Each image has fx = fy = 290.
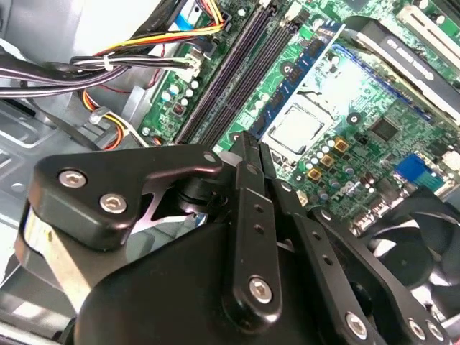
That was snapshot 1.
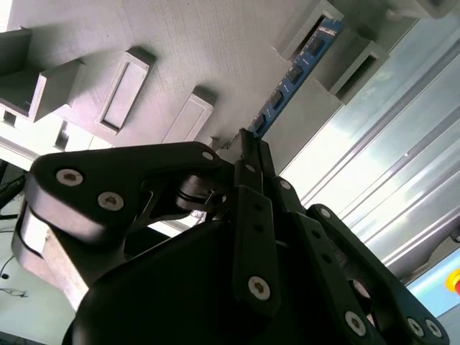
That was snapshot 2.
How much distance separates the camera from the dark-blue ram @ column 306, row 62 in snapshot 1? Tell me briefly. I'd say 174 mm.
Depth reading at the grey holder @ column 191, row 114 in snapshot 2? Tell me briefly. Around 192 mm.
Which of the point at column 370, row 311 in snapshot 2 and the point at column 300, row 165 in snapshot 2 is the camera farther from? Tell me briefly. The point at column 300, row 165 in snapshot 2, I'd say.
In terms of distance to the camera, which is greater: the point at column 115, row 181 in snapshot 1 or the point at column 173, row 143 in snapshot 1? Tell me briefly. I think the point at column 173, row 143 in snapshot 1.
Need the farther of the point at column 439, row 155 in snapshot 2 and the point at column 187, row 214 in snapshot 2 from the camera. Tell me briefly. The point at column 439, row 155 in snapshot 2, I'd say.
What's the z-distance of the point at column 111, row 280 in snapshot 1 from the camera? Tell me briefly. About 60 mm from the camera.
